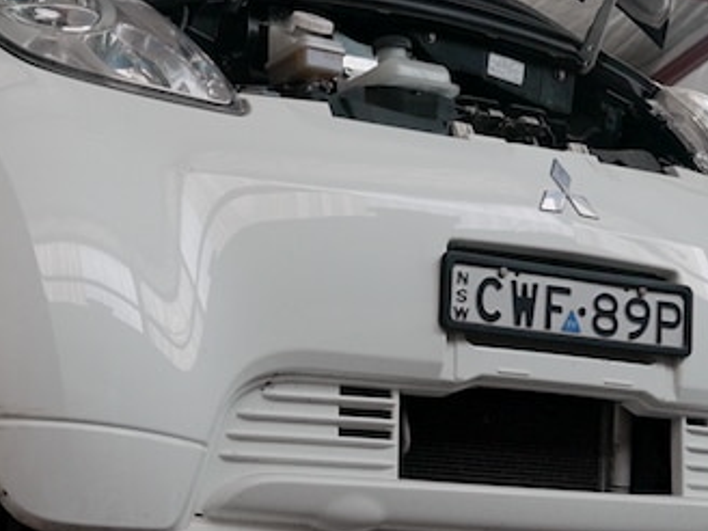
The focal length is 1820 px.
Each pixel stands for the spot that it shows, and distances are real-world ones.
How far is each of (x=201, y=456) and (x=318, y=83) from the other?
2.60 feet

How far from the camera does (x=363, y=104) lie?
2759 mm

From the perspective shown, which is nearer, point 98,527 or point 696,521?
point 98,527

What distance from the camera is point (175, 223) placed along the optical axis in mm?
2264

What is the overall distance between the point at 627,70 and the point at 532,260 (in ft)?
3.16

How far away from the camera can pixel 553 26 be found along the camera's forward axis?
3377mm

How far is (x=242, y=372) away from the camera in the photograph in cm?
229

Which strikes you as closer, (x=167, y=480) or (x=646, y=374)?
(x=167, y=480)

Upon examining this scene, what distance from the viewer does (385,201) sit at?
8.02ft

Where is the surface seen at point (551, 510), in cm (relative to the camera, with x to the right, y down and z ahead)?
(27, 34, 255)

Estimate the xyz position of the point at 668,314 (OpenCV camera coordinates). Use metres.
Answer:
(0.45, 0.07, 2.67)

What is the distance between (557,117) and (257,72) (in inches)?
25.4

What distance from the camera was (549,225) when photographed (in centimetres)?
259

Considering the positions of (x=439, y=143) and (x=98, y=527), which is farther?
(x=439, y=143)

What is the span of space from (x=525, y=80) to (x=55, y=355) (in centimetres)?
137

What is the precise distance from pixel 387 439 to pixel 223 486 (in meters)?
0.26

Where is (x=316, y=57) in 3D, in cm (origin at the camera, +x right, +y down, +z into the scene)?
(-6, -32, 280)

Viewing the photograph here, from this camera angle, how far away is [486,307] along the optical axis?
2.48 metres

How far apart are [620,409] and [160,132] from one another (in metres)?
0.83

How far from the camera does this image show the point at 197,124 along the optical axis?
94.2 inches

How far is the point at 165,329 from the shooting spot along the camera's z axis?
2216mm
